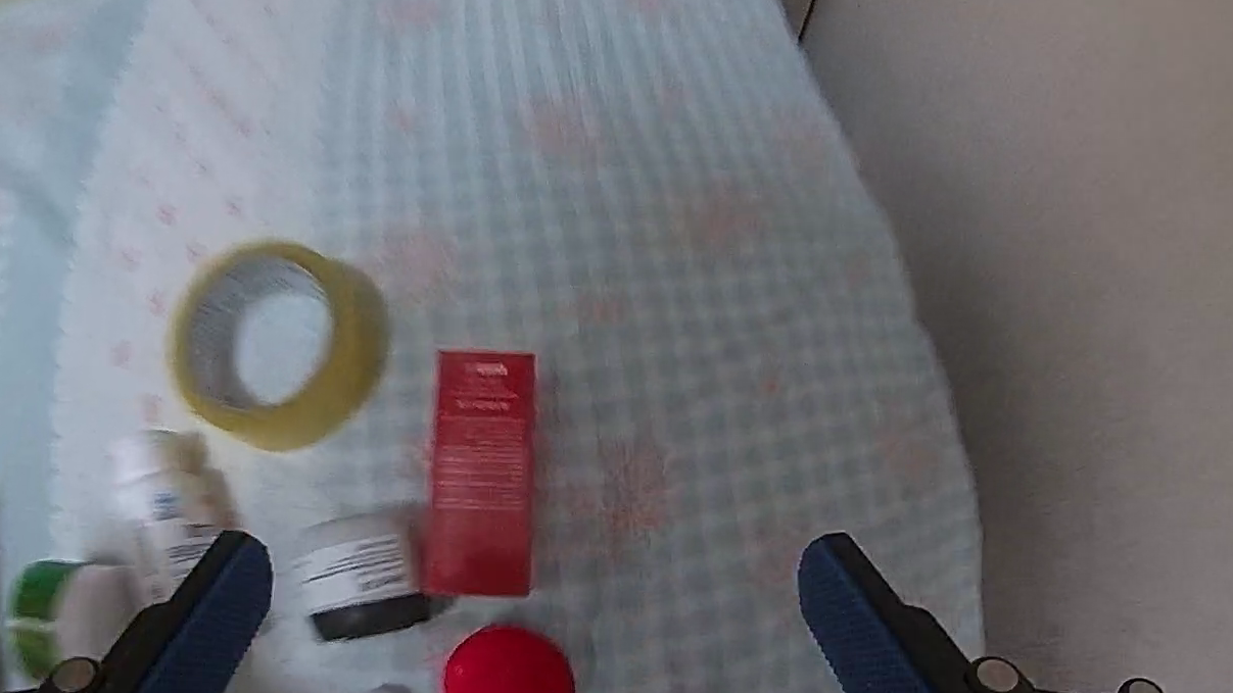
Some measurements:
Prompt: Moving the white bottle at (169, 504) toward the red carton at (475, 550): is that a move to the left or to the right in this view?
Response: right

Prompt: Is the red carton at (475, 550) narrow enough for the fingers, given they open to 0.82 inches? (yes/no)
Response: no

